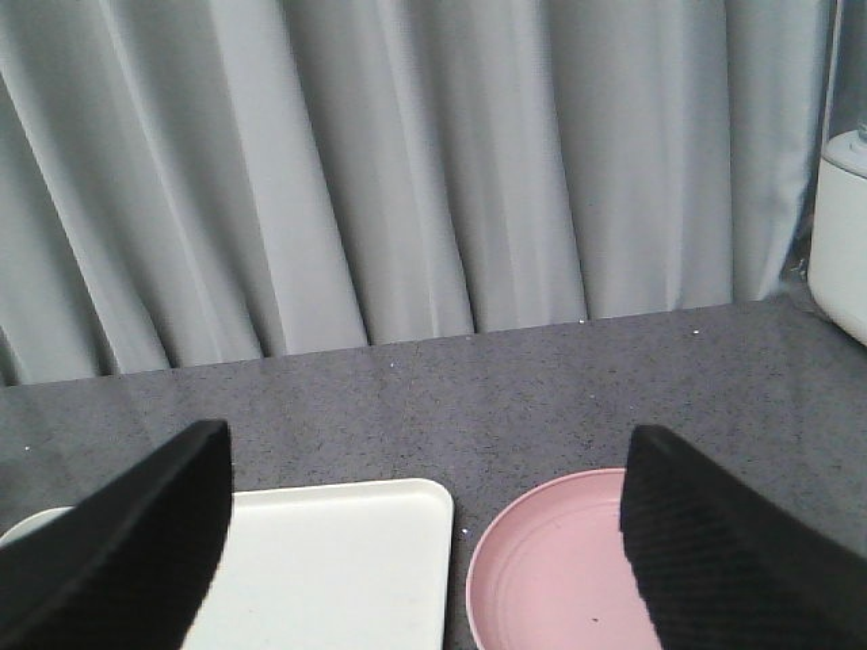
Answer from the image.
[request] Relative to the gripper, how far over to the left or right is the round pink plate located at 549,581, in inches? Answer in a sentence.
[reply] Lining my fingers up with the round pink plate located at 549,581 takes a sideways move of 3.1 inches right.
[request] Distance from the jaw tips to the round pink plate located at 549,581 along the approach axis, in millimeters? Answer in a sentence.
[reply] Ignoring sideways offset, the round pink plate located at 549,581 is ahead of the fingertips along the approach axis by 242 millimeters.
